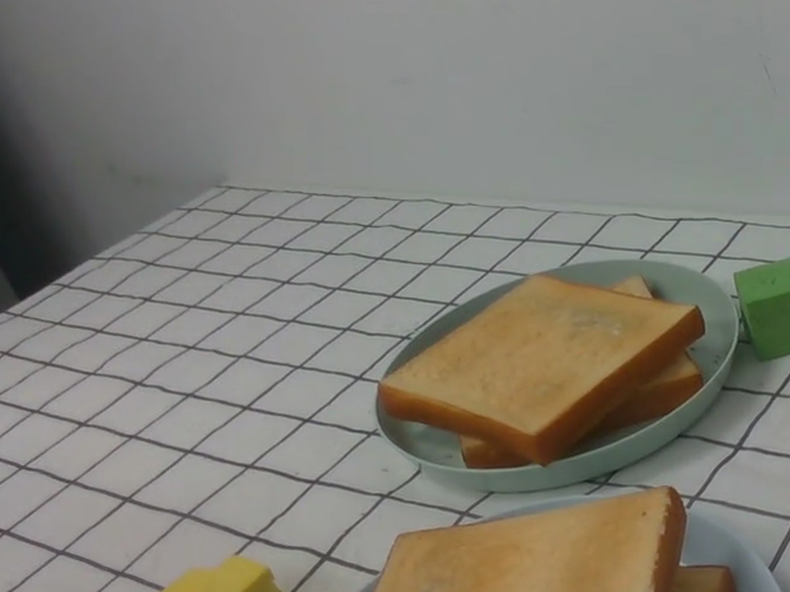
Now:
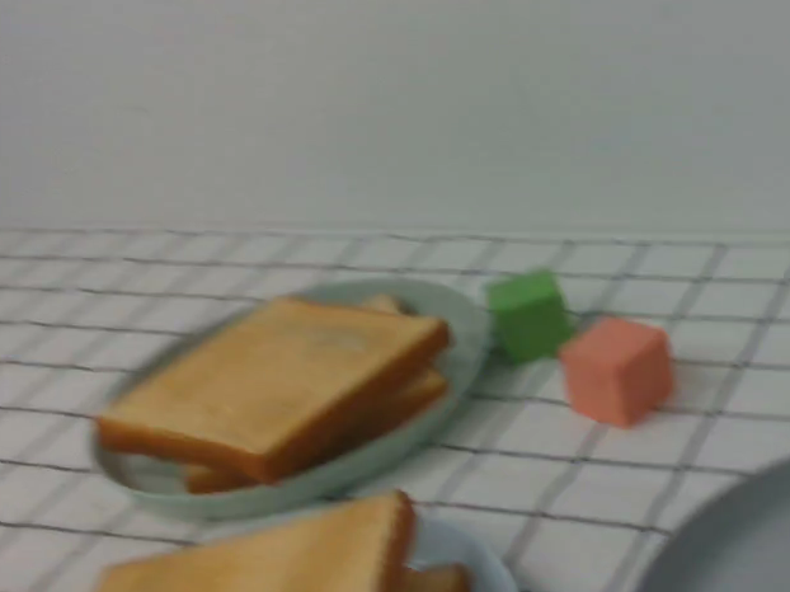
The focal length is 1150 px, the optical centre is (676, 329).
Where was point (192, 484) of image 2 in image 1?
[468, 456]
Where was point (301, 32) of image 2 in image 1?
[569, 14]
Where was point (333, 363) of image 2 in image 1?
[598, 349]
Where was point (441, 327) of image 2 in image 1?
[694, 314]
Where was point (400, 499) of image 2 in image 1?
[670, 496]
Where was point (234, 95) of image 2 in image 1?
[501, 74]
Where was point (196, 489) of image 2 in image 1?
[473, 462]
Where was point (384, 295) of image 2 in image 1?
[636, 277]
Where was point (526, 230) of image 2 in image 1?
[776, 216]
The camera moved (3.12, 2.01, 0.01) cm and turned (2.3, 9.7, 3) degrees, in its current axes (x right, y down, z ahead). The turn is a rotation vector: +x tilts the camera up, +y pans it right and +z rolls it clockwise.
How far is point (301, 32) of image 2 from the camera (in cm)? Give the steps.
Match in image 1: (569, 14)
Lens distortion: small
Corrected for the turn = (569, 14) rotated by (-2.3, -9.7, -3) degrees = (354, 65)
Parallax in x = 354 - 301 = 53 px
Pixels from centre = 354 - 676 = -322 px
Depth = (focal length × move right - pixels from centre × move ahead) / parallax = (1150 × 3.12 - (-322) × 0.01) / 53 = (3588 - (-3.22)) / 53 = 3591.22 / 53 = 67.8 cm
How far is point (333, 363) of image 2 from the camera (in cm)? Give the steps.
Match in image 1: (598, 349)
Lens distortion: small
Corrected for the turn = (598, 349) rotated by (-2.3, -9.7, -3) degrees = (400, 406)
Parallax in x = 400 - 333 = 67 px
Pixels from centre = 400 - 676 = -276 px
Depth = (focal length × move right - pixels from centre × move ahead) / parallax = (1150 × 3.12 - (-276) × 0.01) / 67 = (3588 - (-2.76)) / 67 = 3590.76 / 67 = 53.6 cm
